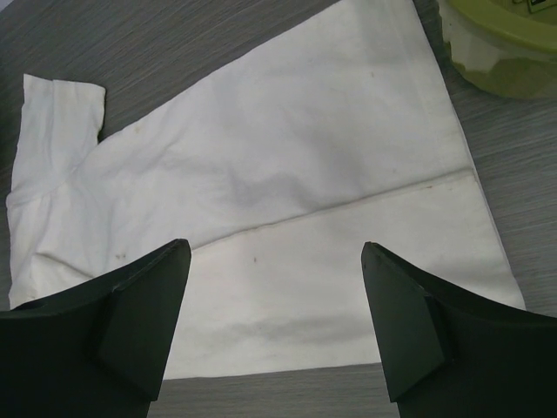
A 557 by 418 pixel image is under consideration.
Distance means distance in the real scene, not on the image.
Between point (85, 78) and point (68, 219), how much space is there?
0.196 metres

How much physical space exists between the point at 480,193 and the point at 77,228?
49.3 centimetres

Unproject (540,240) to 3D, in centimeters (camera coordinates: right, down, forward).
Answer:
(20.4, 2.5, 26.5)

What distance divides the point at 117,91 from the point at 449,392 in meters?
0.472

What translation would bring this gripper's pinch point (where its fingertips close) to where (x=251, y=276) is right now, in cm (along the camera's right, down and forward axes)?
(-2.8, 5.5, 22.0)

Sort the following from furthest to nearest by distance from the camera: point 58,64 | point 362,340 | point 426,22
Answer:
point 58,64 → point 362,340 → point 426,22

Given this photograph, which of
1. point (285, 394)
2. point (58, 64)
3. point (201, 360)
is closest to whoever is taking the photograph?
point (285, 394)

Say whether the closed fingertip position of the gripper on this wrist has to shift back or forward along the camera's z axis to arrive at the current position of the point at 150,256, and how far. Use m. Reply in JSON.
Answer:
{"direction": "back", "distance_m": 0.029}

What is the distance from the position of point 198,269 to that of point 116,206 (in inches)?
5.79

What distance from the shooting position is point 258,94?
35.2cm

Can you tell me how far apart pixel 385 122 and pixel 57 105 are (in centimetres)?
44.8

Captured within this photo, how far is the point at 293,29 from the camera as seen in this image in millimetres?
333

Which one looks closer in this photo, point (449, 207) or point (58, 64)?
point (449, 207)

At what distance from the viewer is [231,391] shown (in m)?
0.389

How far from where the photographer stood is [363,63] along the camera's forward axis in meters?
0.309

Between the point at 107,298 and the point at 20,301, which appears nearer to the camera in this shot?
the point at 107,298

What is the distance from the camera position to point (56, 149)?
0.481 m

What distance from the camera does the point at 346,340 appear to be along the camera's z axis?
0.331 metres

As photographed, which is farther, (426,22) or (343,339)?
(343,339)

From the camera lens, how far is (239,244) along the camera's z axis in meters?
0.372

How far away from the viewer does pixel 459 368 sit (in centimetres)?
7.0

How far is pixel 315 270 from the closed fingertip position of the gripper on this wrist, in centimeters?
19.9

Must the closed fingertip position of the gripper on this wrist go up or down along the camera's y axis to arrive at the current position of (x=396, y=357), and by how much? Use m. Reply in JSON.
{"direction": "down", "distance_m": 0.029}

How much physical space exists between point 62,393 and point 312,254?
282mm

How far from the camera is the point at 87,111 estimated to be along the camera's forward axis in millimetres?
452

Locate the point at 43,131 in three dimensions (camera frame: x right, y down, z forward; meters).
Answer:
(-0.343, -0.113, 0.490)

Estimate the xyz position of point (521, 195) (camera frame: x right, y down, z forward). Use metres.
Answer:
(0.192, -0.010, 0.268)
